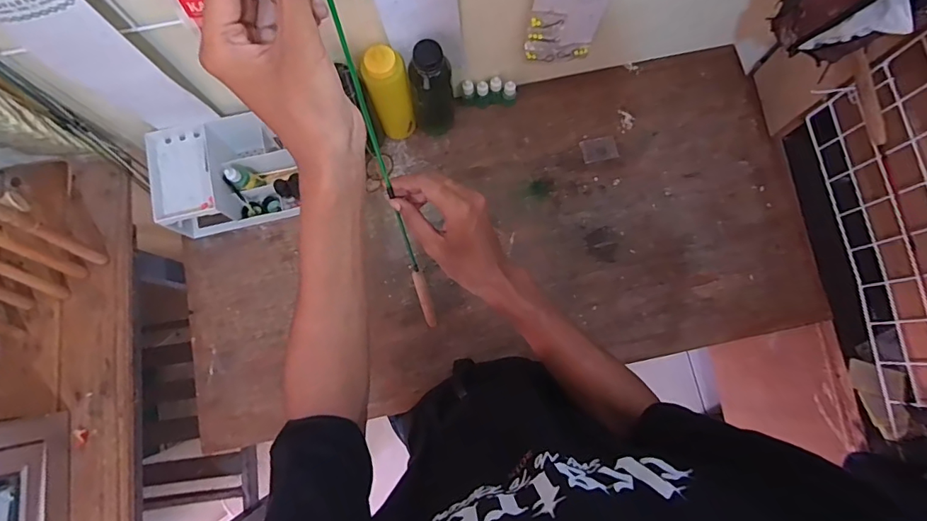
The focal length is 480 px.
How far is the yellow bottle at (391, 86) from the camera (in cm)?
74.3
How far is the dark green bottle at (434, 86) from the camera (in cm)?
74.2
